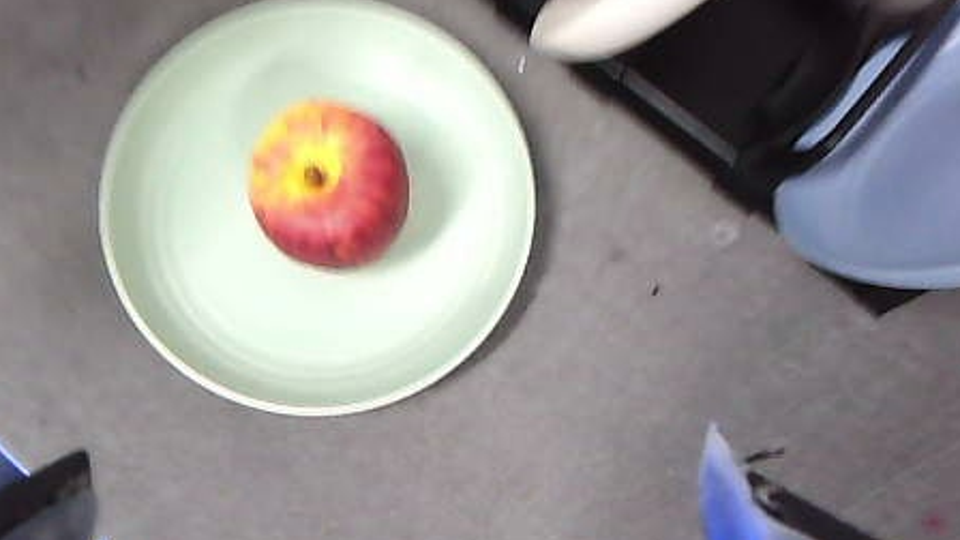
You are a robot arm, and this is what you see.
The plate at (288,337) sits 45 centimetres from the camera.
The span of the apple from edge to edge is 7 centimetres.
